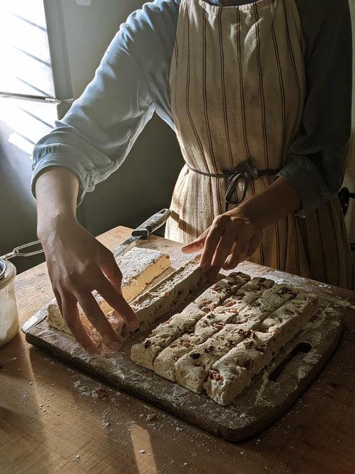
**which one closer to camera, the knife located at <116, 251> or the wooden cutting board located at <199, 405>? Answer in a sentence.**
I'd say the wooden cutting board.

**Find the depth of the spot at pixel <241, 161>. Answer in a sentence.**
It's roughly 111.5 centimetres from the lens.

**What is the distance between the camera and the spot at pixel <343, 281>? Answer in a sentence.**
Its depth is about 115.4 centimetres.

